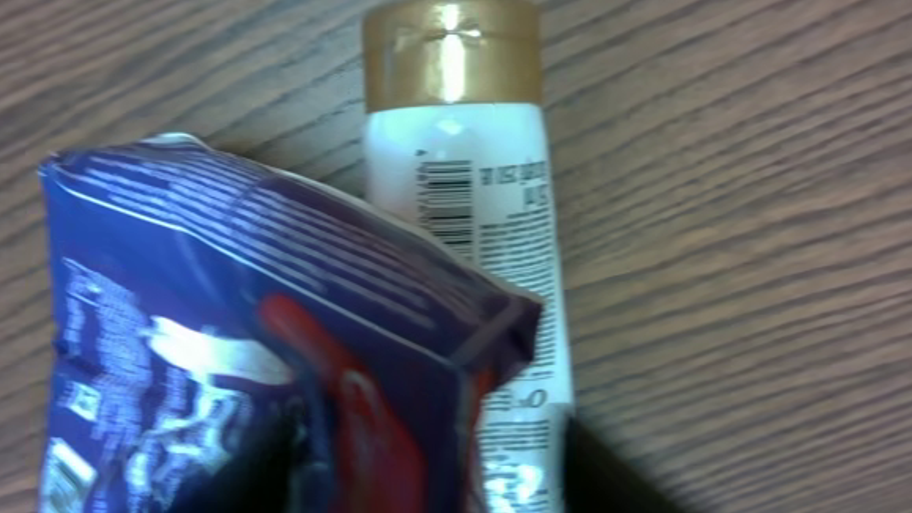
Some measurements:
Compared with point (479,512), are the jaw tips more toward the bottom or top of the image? Top.
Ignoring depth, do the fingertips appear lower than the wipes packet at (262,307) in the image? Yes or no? Yes.
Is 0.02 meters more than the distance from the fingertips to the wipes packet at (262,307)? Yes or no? No.
